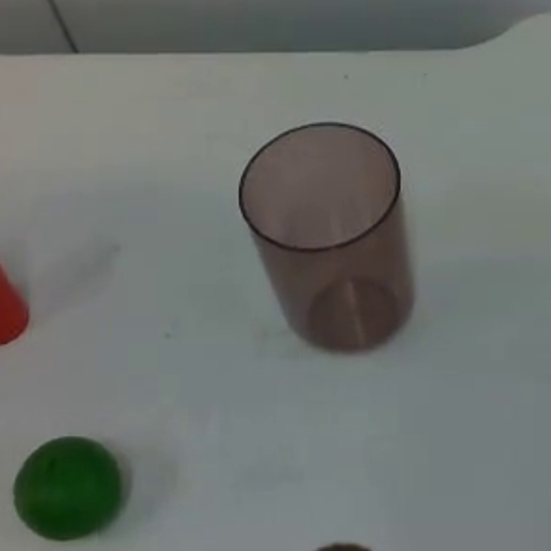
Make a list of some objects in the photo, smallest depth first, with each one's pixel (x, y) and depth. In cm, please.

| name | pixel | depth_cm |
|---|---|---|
| green ball | [70, 488] | 48.7 |
| translucent brown cup | [320, 204] | 53.8 |

